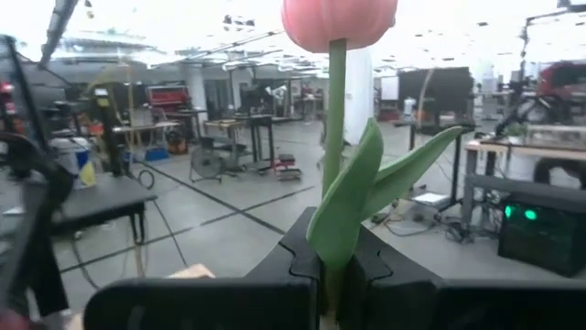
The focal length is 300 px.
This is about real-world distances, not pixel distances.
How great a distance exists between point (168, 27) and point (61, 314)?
506.3 centimetres

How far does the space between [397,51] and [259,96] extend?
7.413ft

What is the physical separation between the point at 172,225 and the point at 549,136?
3482 mm

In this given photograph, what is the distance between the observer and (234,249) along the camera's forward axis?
2.66 meters

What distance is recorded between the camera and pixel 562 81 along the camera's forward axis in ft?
8.40

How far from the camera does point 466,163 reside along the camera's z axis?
268.0 centimetres

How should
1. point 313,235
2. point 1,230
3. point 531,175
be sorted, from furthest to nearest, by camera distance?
point 531,175, point 1,230, point 313,235

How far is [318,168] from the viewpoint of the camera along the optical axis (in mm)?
4936

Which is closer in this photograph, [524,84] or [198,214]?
[524,84]

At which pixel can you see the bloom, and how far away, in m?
[339,21], 0.083 m

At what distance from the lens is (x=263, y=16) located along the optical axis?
4.94 m

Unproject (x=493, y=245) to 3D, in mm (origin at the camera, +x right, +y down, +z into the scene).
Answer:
(1697, 666, 2492)

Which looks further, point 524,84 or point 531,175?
point 524,84

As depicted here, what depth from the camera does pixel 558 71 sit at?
8.440 ft

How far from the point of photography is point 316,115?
530.0 centimetres

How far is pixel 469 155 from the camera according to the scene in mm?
2623

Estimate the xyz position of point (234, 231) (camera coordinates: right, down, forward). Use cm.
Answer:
(-59.3, 65.4, 299.4)

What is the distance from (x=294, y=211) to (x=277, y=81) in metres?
2.64
